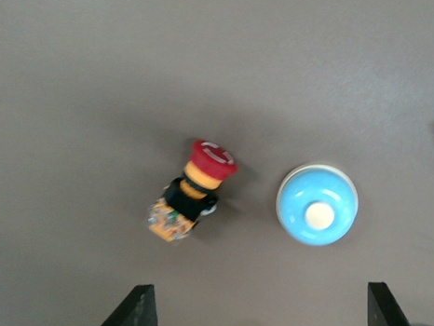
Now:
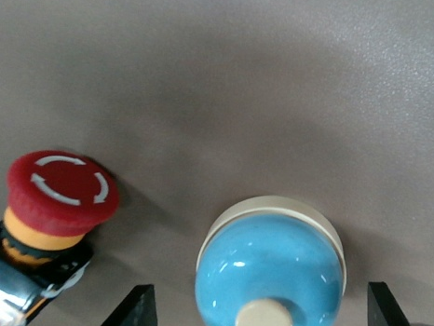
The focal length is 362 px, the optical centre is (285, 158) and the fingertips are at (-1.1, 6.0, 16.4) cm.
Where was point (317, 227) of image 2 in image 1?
[339, 174]
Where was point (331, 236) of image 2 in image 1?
[347, 178]
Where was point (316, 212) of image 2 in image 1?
[337, 168]
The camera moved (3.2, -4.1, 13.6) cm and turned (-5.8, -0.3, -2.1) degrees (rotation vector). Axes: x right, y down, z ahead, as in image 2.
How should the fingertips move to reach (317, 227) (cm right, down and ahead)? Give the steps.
In image 1: (339, 174)
Lens distortion: small
Corrected for the turn = (339, 174) rotated by (5.8, 0.3, 2.1) degrees = (341, 139)
Shift in y = 139 - 227 = -88 px
Pixels from centre = 139 - 158 = -19 px
Depth = (focal length * move down - pixels from centre * move ahead) / shift = (362 * (-4.1) - (-19) * 13.6) / (-88) = (-1484.2 - (-258.4)) / (-88) = -1225.8 / (-88) = 13.9 cm
Right of the camera = (x - centre x) * depth / focal length = (317 - 285) * 13.9 / 362 = 1.2 cm
Down from the camera = (y - centre y) * depth / focal length = (227 - 158) * 13.9 / 362 = 2.6 cm
From the fingertips = (right, down, depth) - fingertips = (1.2, 2.6, 13.9) - (-1.1, 6.0, 16.4) = (2.3, -3.4, -2.5) cm
Between the fingers? no
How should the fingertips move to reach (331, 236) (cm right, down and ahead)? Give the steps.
In image 1: (347, 178)
Lens distortion: small
Corrected for the turn = (347, 178) rotated by (5.8, 0.3, 2.1) degrees = (349, 144)
Shift in y = 144 - 236 = -92 px
Pixels from centre = 144 - 158 = -14 px
Depth = (focal length * move down - pixels from centre * move ahead) / shift = (362 * (-4.1) - (-14) * 13.6) / (-92) = (-1484.2 - (-190.4)) / (-92) = -1293.8 / (-92) = 14.1 cm
Right of the camera = (x - centre x) * depth / focal length = (331 - 285) * 14.1 / 362 = 1.8 cm
Down from the camera = (y - centre y) * depth / focal length = (236 - 158) * 14.1 / 362 = 3.0 cm
From the fingertips = (right, down, depth) - fingertips = (1.8, 3.0, 14.1) - (-1.1, 6.0, 16.4) = (2.9, -3.0, -2.3) cm
Between the fingers? no
